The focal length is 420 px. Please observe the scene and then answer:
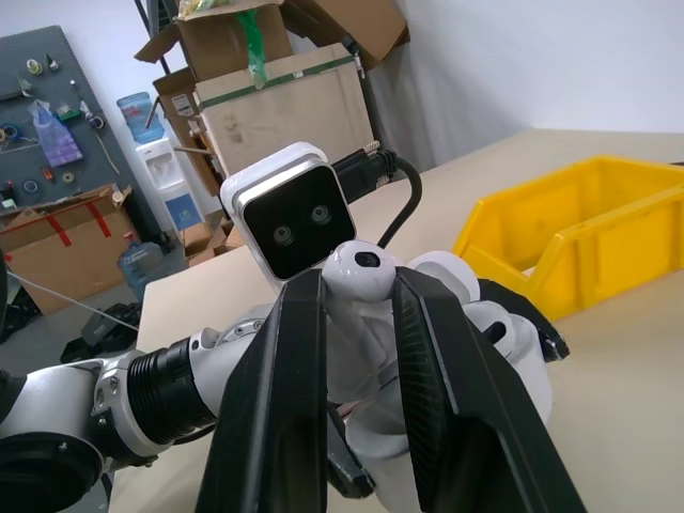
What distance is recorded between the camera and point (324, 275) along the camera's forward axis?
0.330 feet

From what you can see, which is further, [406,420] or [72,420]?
[72,420]

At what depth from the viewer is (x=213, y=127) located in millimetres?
979

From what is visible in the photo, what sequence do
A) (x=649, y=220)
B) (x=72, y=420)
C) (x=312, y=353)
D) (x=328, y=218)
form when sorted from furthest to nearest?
(x=649, y=220) > (x=72, y=420) > (x=328, y=218) > (x=312, y=353)

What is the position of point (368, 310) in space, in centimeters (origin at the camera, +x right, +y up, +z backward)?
(0.8, -1.3, -10.3)

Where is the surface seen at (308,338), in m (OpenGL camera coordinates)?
(-0.004, -0.013, -0.069)

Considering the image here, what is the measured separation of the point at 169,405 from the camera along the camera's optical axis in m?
0.236

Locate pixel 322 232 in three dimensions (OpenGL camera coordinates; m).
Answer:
(-0.006, 0.010, -0.178)

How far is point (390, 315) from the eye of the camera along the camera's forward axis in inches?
4.00

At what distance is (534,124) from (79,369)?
0.886 metres

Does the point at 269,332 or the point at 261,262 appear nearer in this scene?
the point at 269,332

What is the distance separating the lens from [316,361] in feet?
0.212

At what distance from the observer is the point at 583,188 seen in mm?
419

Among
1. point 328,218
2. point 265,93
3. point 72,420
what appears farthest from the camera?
point 265,93

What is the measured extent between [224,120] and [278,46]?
0.894ft

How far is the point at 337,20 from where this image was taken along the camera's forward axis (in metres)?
1.079

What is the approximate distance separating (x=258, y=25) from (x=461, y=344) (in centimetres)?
117.0

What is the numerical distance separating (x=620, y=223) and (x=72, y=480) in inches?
15.39

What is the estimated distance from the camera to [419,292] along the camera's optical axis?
0.267 ft

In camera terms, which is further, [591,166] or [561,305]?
[591,166]

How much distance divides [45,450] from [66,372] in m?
0.046

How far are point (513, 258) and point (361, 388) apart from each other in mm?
350

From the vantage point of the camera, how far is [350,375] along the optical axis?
0.357ft
